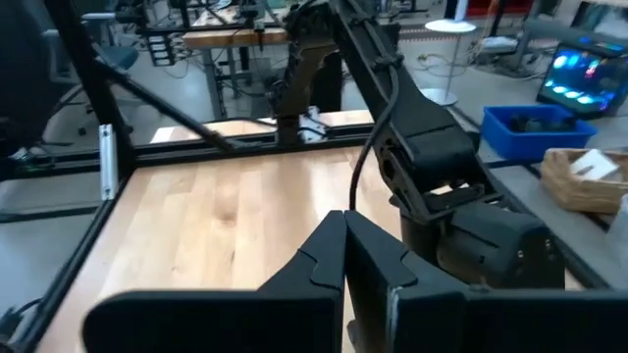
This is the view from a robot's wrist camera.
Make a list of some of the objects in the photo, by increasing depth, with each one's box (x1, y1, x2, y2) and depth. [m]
1. wooden workbench: [38, 147, 399, 353], 0.557 m
2. wicker basket: [541, 149, 628, 214], 1.676 m
3. wooden workbench: [183, 7, 288, 49], 1.892 m
4. blue plastic bin: [481, 105, 597, 162], 2.117 m
5. office chair: [43, 29, 144, 136], 2.807 m
6. white round side table: [420, 20, 476, 106], 3.061 m

